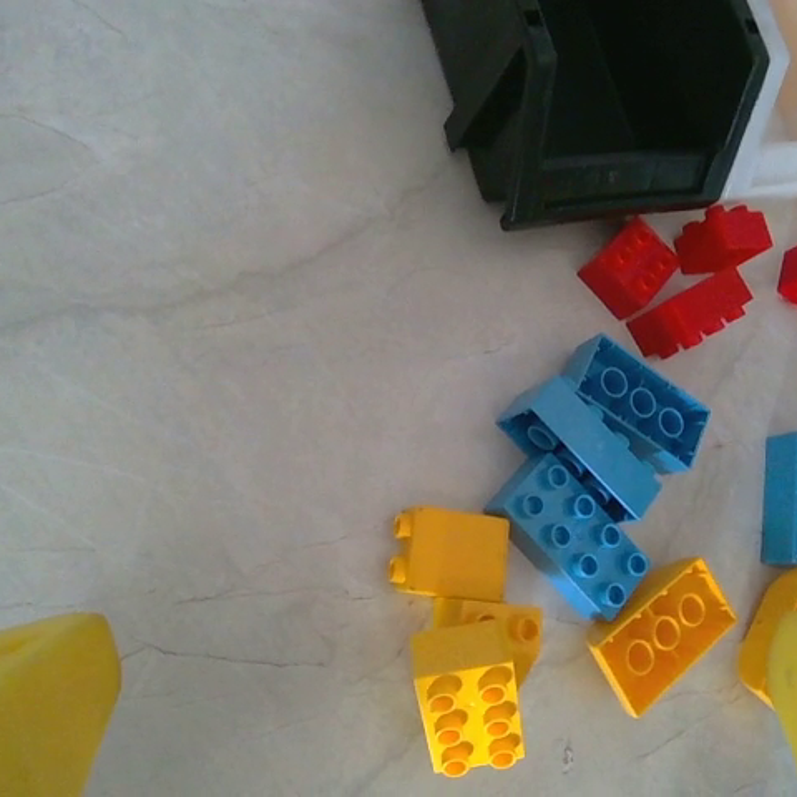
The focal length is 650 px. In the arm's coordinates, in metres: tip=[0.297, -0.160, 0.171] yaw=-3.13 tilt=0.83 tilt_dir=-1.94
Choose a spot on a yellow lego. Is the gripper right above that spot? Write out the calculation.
Yellow lego: at (676, 613)
Going straight down, the gripper lands at: (277, 620)
Error right in the image ≈ 0.155 m
Error up in the image ≈ 0.000 m
Image right, in the arm's axes = (cos(yaw), sin(yaw)) = (cos(-3.13), sin(-3.13)) = (-1.000, -0.012)
Image up, in the arm's axes = (-sin(yaw), cos(yaw)) = (0.012, -1.000)
Move = error right × image right + error up × image up = 0.155 × (-1.000, -0.012) + 0.000 × (0.012, -1.000) = (-0.155, -0.002) m
Goal = tip + move = (0.297, -0.160) + (-0.155, -0.002) = (0.142, -0.162) m
Length of the move = √((-0.155)² + (-0.002)²) = 0.155 m
Lined up (within 0.02 m)? 0.155 ≥ 0.02, so no
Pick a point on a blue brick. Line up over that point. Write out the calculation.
Blue brick: at (558, 527)
Going straight down, the gripper lands at: (277, 620)
Error right in the image ≈ 0.099 m
Error up in the image ≈ 0.033 m
Image right, in the arm's axes = (cos(yaw), sin(yaw)) = (cos(-3.13), sin(-3.13)) = (-1.000, -0.012)
Image up, in the arm's axes = (-sin(yaw), cos(yaw)) = (0.012, -1.000)
Move = error right × image right + error up × image up = 0.099 × (-1.000, -0.012) + 0.033 × (0.012, -1.000) = (-0.099, -0.034) m
Goal = tip + move = (0.297, -0.160) + (-0.099, -0.034) = (0.198, -0.194) m
Length of the move = √((-0.099)² + (-0.034)²) = 0.105 m
Already lined up (within 0.02 m)? 0.105 ≥ 0.02, so no
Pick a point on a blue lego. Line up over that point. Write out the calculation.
Blue lego: at (658, 415)
Going straight down, the gripper lands at: (277, 620)
Error right in the image ≈ 0.152 m
Error up in the image ≈ 0.082 m
Image right, in the arm's axes = (cos(yaw), sin(yaw)) = (cos(-3.13), sin(-3.13)) = (-1.000, -0.012)
Image up, in the arm's axes = (-sin(yaw), cos(yaw)) = (0.012, -1.000)
Move = error right × image right + error up × image up = 0.152 × (-1.000, -0.012) + 0.082 × (0.012, -1.000) = (-0.151, -0.084) m
Goal = tip + move = (0.297, -0.160) + (-0.151, -0.084) = (0.146, -0.244) m
Length of the move = √((-0.151)² + (-0.084)²) = 0.173 m
Already lined up (within 0.02 m)? 0.173 ≥ 0.02, so no
